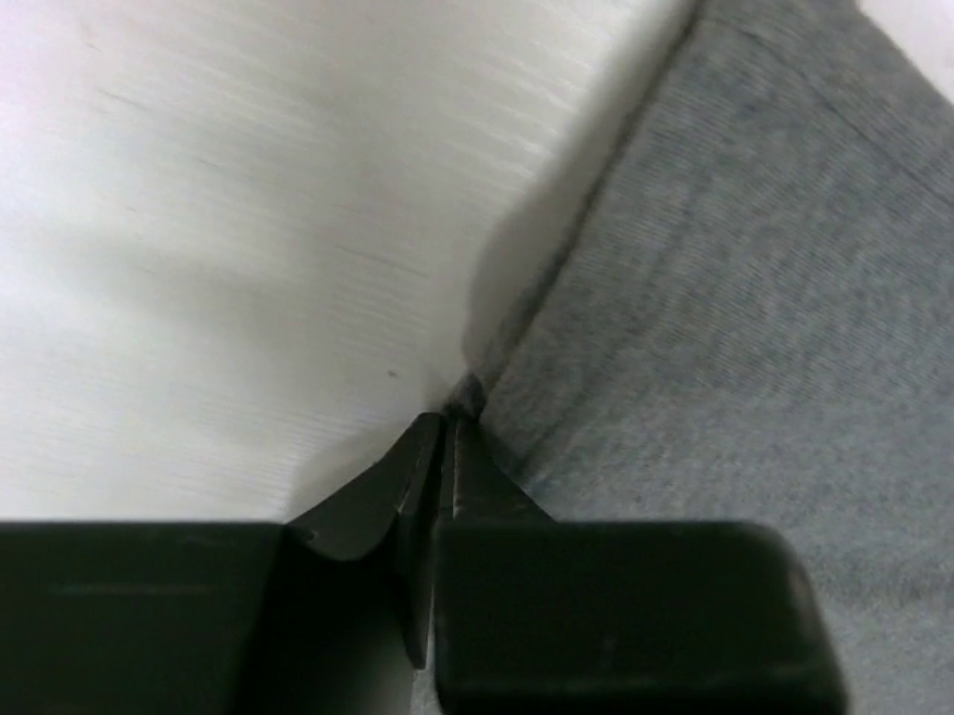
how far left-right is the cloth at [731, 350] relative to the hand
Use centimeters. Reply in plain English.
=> Taken left-right from the claw, the cloth at [731, 350] is located 6.2 centimeters right.
